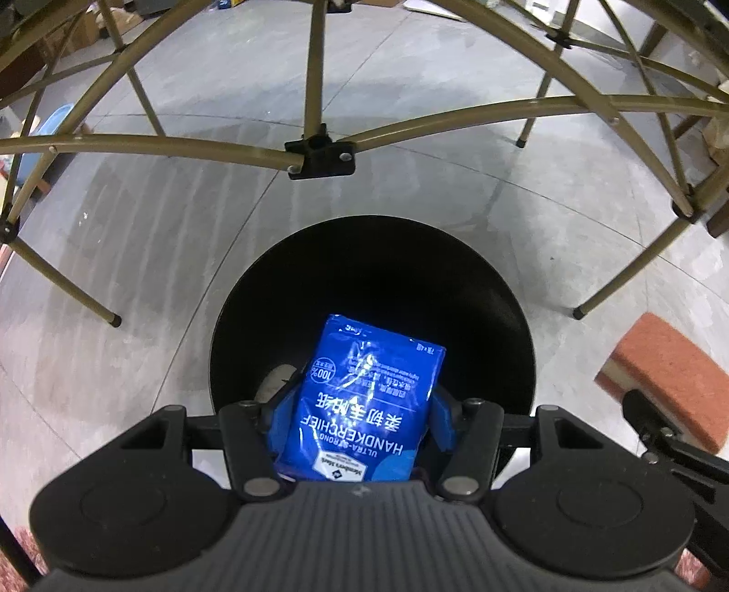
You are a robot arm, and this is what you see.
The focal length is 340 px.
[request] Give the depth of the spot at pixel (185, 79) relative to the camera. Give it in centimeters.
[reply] 82.0 centimeters
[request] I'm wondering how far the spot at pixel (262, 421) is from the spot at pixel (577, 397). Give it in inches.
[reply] 21.3 inches
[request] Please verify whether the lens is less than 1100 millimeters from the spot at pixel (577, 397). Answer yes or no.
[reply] Yes
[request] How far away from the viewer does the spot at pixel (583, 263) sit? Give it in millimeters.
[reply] 557 millimeters
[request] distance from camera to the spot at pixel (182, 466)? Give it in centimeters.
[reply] 6.0 centimeters
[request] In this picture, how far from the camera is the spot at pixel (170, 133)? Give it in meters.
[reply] 0.696 meters
